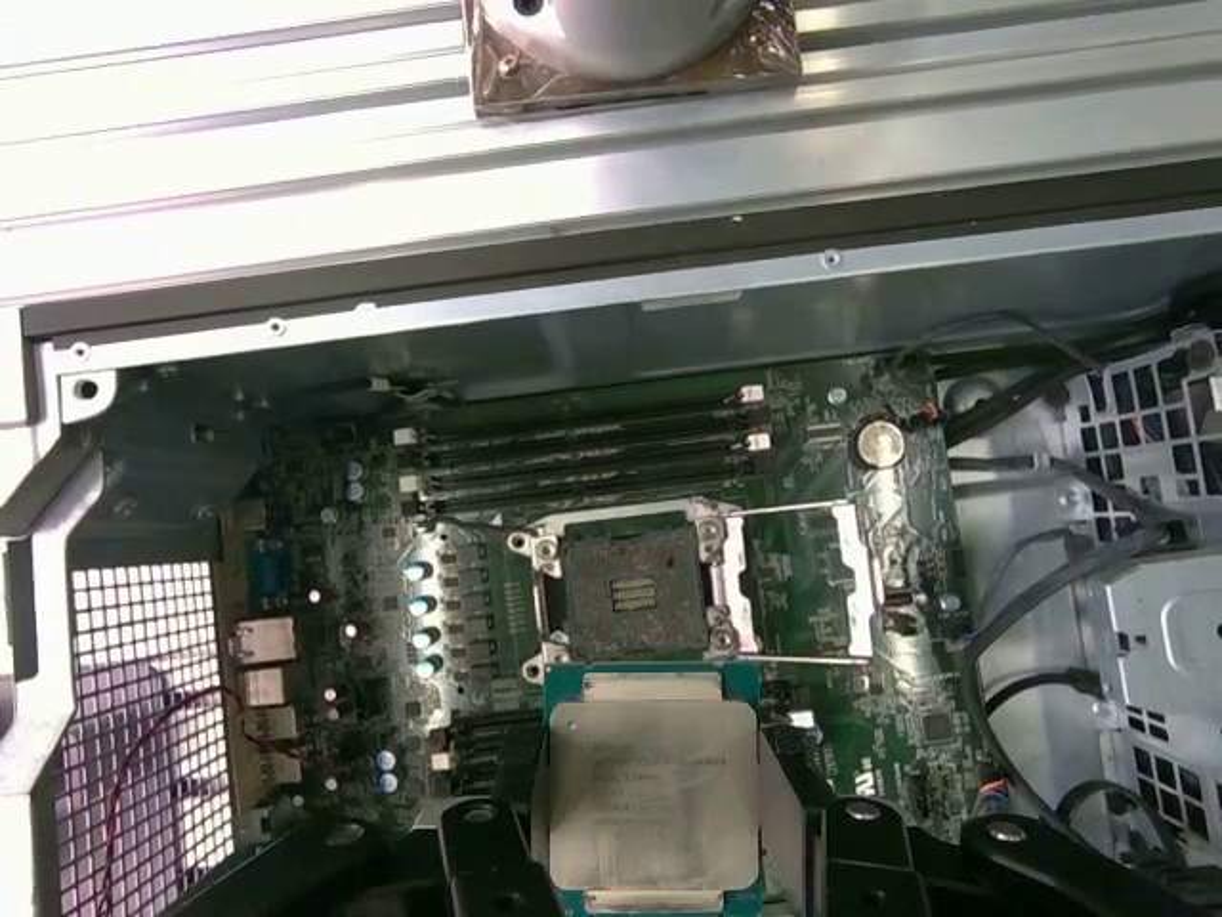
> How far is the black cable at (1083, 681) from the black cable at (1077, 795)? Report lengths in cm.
~4.7 cm
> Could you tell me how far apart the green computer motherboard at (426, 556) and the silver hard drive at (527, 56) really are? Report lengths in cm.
~24.0 cm
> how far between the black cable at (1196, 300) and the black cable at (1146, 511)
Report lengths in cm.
~8.1 cm
